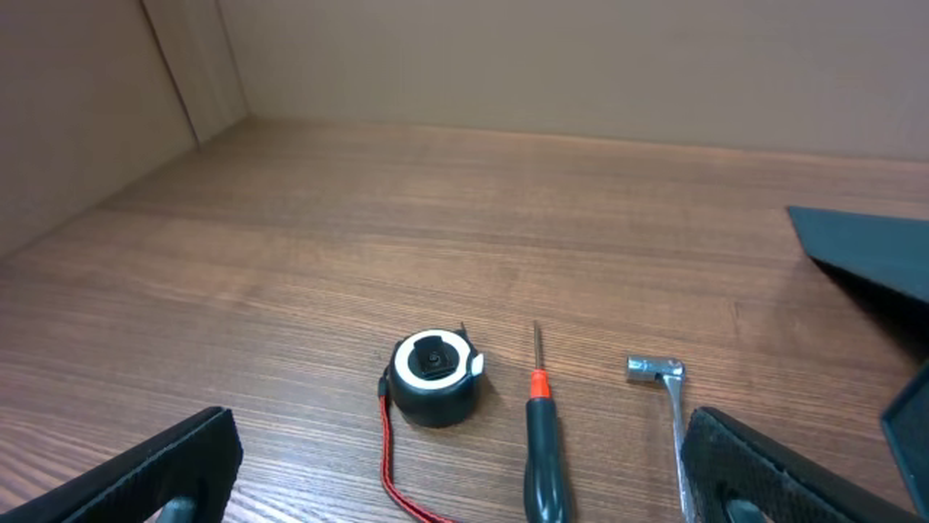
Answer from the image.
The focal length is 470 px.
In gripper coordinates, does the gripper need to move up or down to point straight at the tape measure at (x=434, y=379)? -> Down
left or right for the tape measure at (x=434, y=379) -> Left
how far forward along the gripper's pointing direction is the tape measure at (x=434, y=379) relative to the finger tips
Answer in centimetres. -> 13.7 cm
